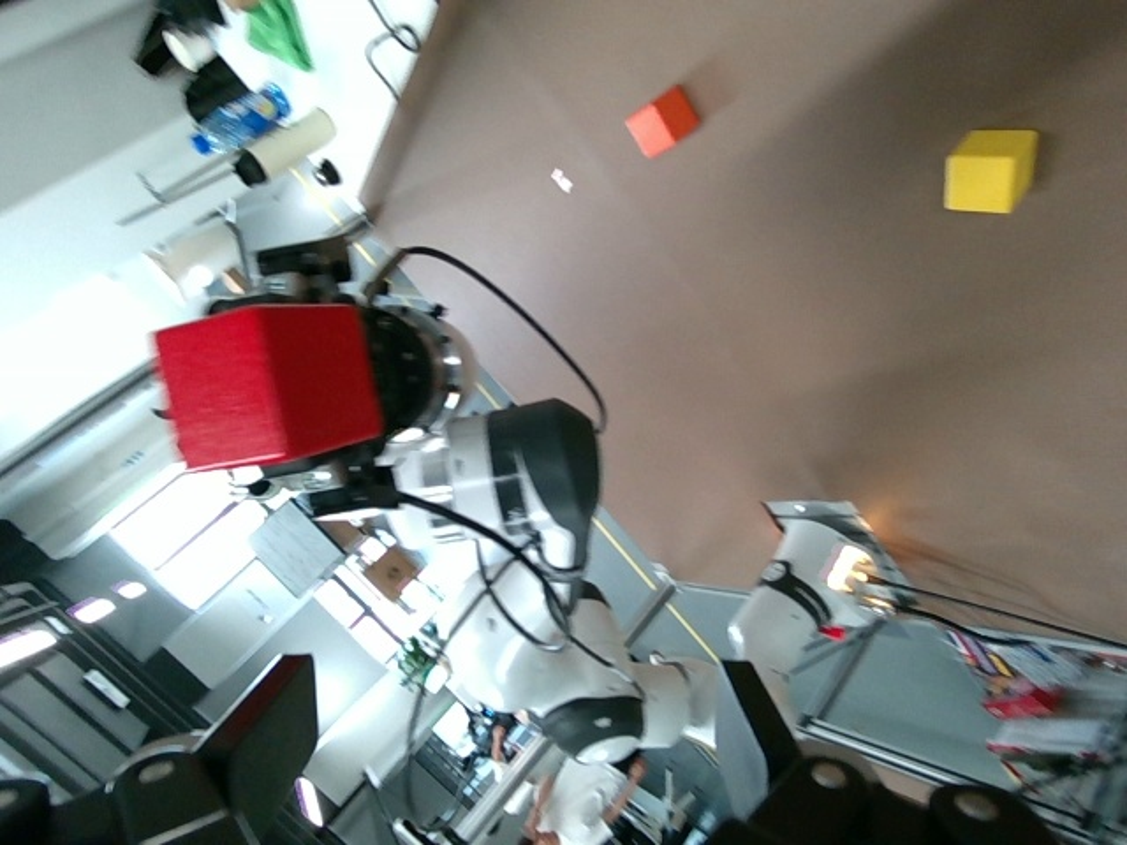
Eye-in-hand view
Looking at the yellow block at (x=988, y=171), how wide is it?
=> Approximately 7.3 cm.
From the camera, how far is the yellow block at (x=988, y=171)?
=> The camera is 55.4 cm from the yellow block at (x=988, y=171).
